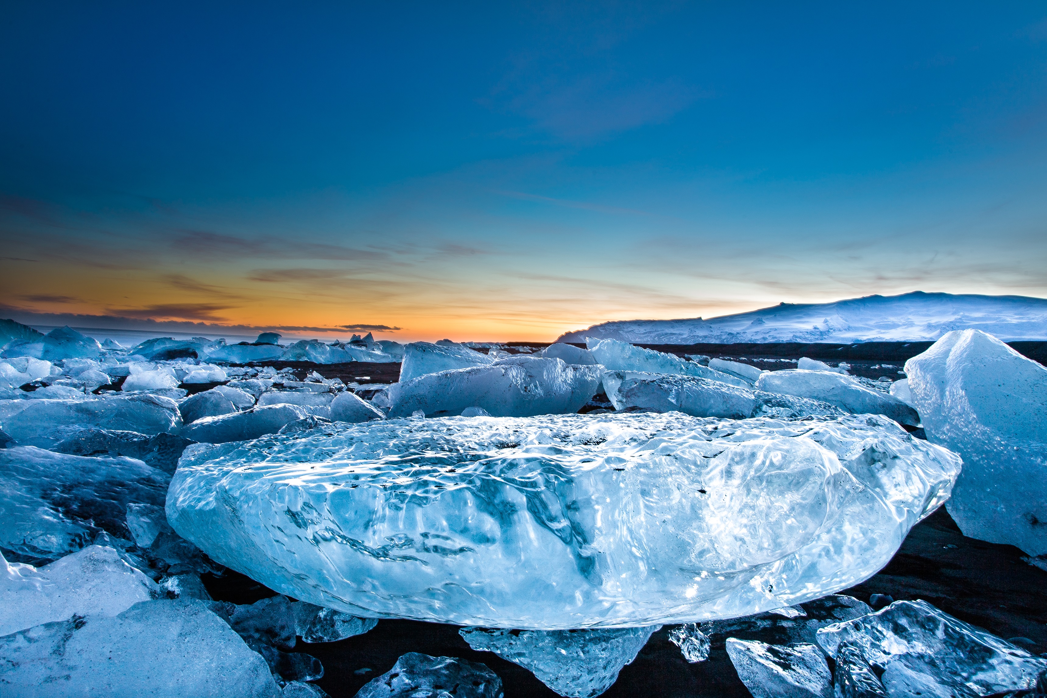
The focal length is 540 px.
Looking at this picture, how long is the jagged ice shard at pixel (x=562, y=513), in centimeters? 115.0 cm
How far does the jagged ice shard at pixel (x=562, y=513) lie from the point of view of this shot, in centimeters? 77.7 cm
